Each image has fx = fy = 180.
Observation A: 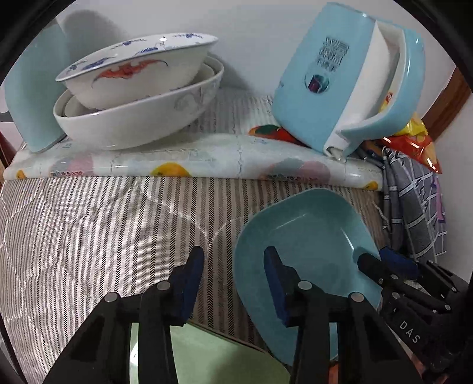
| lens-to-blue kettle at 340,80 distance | 12.6 cm |
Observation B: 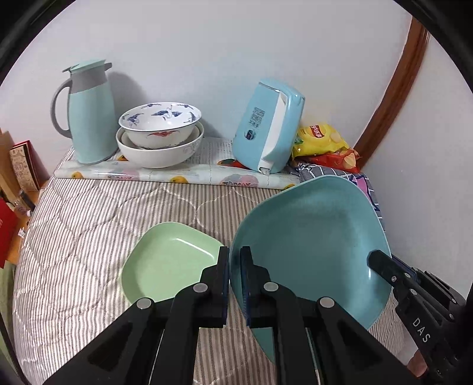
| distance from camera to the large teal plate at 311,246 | 14.0 cm |
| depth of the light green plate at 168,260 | 24.8 cm |
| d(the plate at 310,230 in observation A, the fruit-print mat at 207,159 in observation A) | 11.3 cm |
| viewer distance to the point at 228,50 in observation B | 30.4 cm |
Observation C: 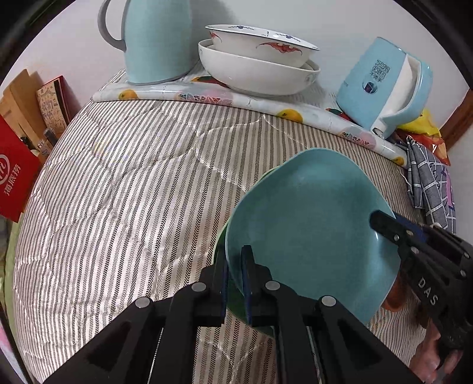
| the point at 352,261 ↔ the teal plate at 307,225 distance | 6.0 cm |
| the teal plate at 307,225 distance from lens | 14.0 cm |
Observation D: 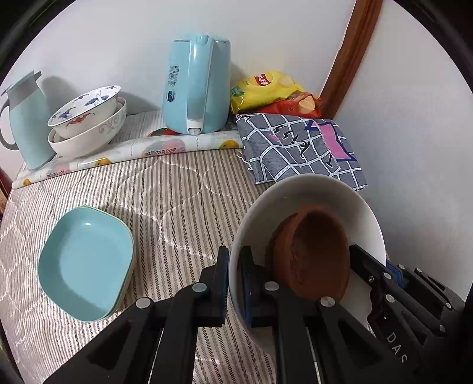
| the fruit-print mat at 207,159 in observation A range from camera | 15.5 cm |
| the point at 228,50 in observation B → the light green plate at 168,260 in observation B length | 44.9 cm |
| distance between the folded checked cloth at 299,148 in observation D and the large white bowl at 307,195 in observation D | 23.0 cm |
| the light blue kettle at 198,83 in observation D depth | 21.0 cm |
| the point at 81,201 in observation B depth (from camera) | 27.0 cm |
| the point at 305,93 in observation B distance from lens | 40.8 cm |
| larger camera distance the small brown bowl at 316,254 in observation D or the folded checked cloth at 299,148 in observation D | The folded checked cloth |
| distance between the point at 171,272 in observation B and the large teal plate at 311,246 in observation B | 19.5 cm |
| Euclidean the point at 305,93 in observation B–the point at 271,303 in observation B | 52.2 cm |
